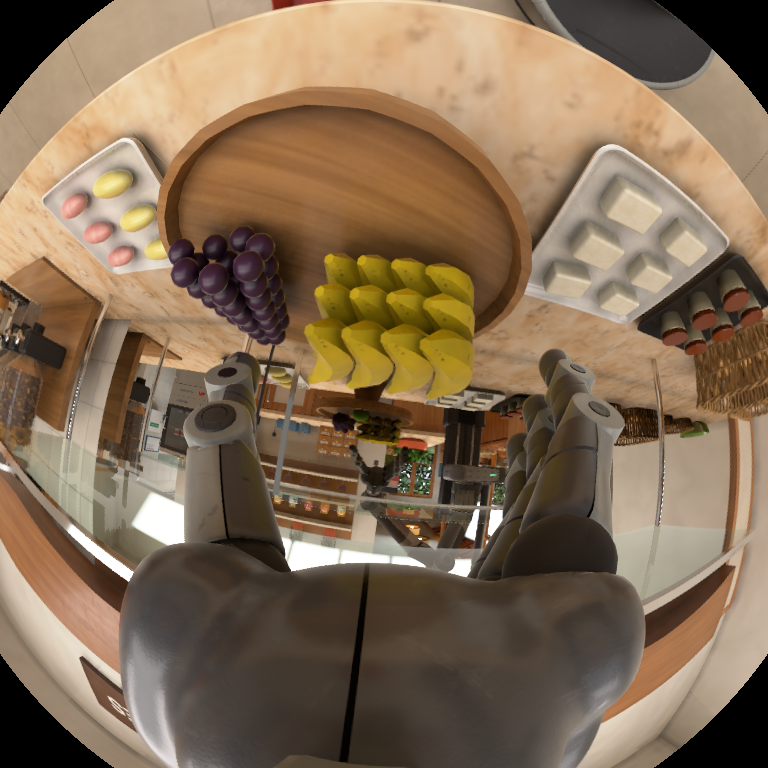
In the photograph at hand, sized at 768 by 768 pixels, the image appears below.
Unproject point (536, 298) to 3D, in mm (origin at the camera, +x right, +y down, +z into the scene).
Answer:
(246, -138, 397)

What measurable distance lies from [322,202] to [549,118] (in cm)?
21.3

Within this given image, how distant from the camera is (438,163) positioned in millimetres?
124

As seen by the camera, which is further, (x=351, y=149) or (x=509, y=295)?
(x=509, y=295)

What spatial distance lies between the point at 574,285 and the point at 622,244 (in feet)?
0.301

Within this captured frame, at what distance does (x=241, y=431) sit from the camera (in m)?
0.094

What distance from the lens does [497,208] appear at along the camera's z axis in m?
0.147

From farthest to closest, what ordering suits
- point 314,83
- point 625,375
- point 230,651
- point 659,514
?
point 625,375, point 659,514, point 314,83, point 230,651

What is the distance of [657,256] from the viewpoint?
22.0cm

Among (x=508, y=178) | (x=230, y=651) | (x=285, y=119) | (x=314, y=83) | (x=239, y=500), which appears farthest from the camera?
(x=508, y=178)

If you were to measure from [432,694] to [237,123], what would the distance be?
0.651 ft

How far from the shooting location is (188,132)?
0.161 metres

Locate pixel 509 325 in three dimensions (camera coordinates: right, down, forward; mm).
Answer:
(239, -111, 495)

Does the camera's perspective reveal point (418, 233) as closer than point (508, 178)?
Yes

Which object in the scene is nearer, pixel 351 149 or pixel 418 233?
pixel 351 149

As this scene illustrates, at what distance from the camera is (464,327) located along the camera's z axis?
18.6cm

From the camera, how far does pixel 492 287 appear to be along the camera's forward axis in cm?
22.9

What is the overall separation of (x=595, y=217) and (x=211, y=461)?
0.386 m

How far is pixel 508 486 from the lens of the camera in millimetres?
137

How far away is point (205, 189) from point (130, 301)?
68.4cm

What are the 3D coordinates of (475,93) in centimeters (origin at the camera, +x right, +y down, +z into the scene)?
(7.4, -23.6, 13.4)

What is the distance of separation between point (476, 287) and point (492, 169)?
130mm

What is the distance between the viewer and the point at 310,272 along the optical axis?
0.242 metres
